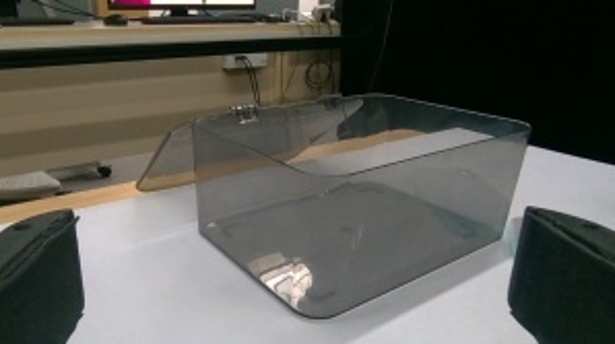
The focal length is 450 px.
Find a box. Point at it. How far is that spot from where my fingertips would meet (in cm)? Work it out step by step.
Where the fingertips would meet: pixel (285, 227), depth ≈ 11.4 cm
Box: pixel (355, 186), depth ≈ 25.1 cm
Ahead = object depth - fingertip depth = 25.1 - 11.4 = 13.7 cm
Right of the fingertips ≈ 5.1 cm
Down from the fingertips ≈ -1.4 cm
Straight-line distance = √(ahead² + right² + down²) = √(13.7² + 5.1² + (-1.4)²) = 14.7 cm
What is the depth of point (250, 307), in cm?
29.2
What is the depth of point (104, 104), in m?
1.441
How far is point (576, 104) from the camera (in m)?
1.181
